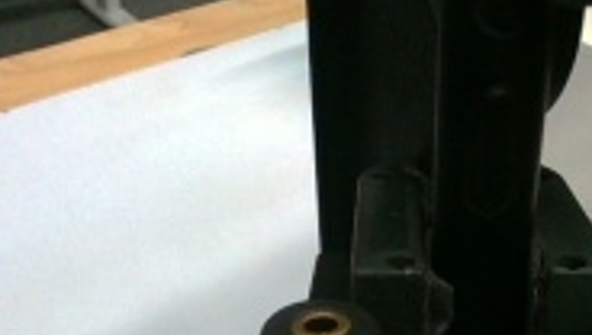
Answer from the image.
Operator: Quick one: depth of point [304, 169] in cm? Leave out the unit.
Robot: 38.6
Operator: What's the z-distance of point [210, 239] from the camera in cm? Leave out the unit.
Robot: 33.7
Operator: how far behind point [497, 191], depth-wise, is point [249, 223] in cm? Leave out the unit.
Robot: 27.4
